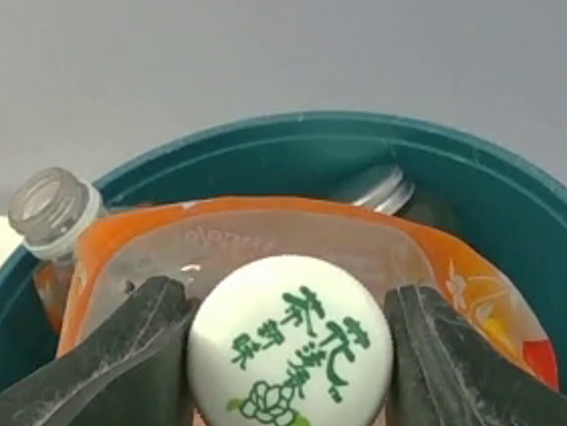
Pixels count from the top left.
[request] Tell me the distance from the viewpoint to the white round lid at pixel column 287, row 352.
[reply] 4.6 in
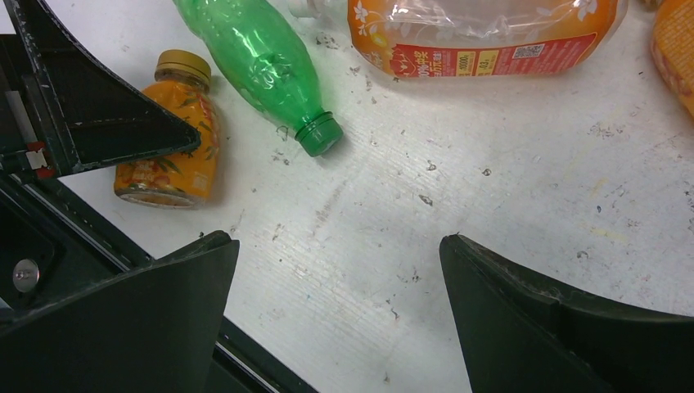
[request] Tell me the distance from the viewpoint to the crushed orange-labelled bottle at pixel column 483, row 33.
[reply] 7.4 in
